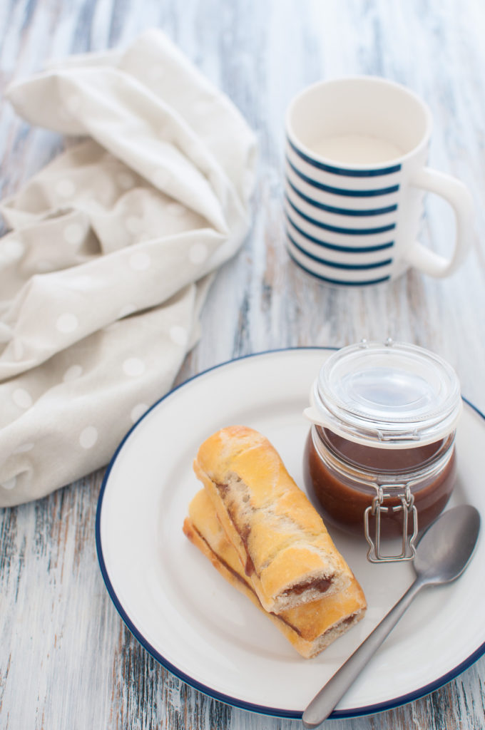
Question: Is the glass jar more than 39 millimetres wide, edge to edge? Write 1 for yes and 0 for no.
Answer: 1

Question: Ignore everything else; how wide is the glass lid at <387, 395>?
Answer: 73 millimetres

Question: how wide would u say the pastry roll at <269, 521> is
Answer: 42 millimetres

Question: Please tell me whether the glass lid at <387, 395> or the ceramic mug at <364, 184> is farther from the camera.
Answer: The ceramic mug

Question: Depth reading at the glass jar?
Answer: 471 millimetres

